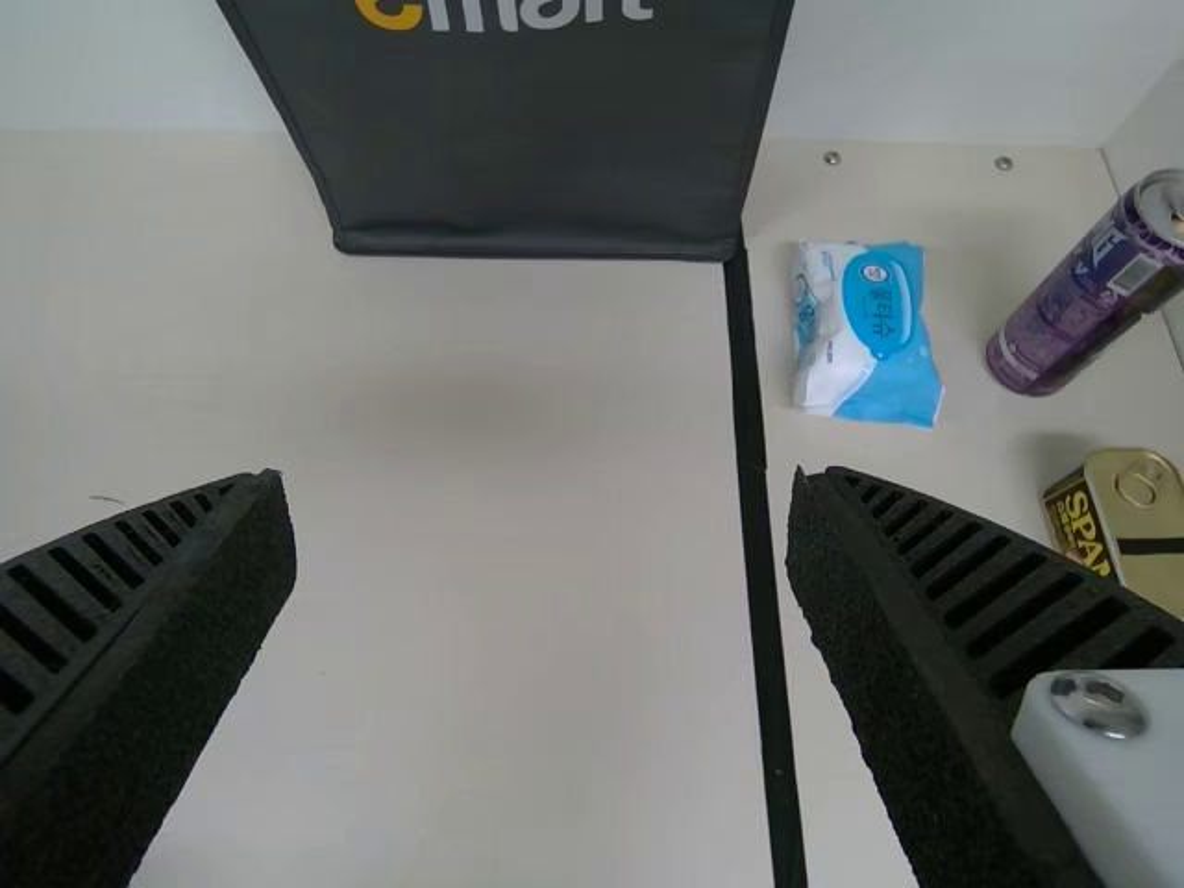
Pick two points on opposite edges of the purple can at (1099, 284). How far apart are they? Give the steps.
Actual size ≈ 5.1 cm
Edges: (1070, 255), (1135, 321)
Size in pixels = sqrt((1135 - 1070)^2 + (321 - 255)^2) = 93 px
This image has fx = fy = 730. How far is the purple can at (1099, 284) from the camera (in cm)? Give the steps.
Depth = focal length * actual size / size in pixels = 730 * 5.1 / 93 = 40.0 cm
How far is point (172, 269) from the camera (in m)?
0.528
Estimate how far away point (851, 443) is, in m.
0.481
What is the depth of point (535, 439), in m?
0.475
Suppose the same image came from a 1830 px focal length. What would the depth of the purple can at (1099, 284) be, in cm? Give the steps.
Depth = focal length * actual size / size in pixels = 1830 * 5.1 / 93 = 100.4 cm
